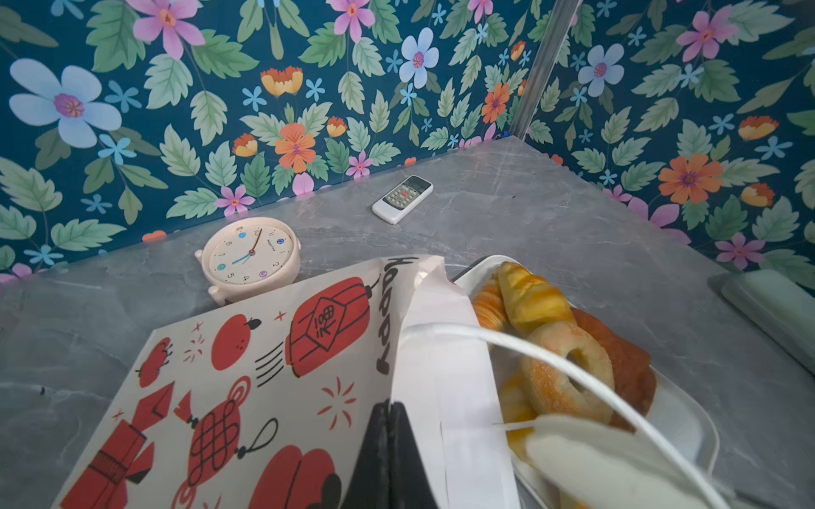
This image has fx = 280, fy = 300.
**Which is closer to your fingertips, the croissant at pixel column 536, row 304 or the round cream clock at pixel column 250, row 255?**
The croissant

**Relative to the fingertips, is the white tray at pixel column 677, row 416 or the doughnut at pixel column 556, row 396 nearer?**
The doughnut

